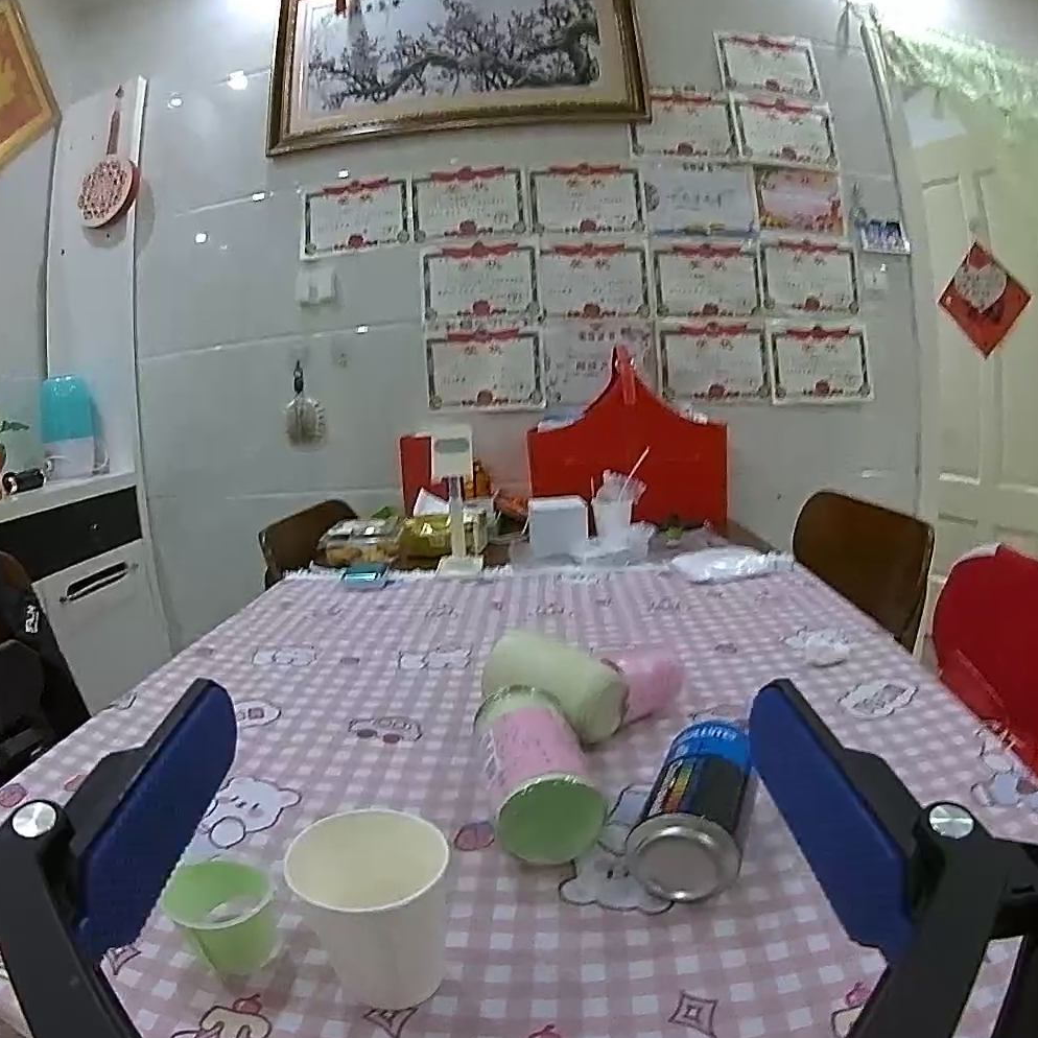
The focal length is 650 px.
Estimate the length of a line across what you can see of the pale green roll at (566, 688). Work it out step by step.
Real span ~ 11.6 cm
Endpoints: (490, 654), (622, 714)
Span in the image = sqrt((622 - 490)**2 + (714 - 654)**2) = 145 px
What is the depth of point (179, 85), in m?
1.405
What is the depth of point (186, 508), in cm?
159.7
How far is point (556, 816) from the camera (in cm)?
33.7
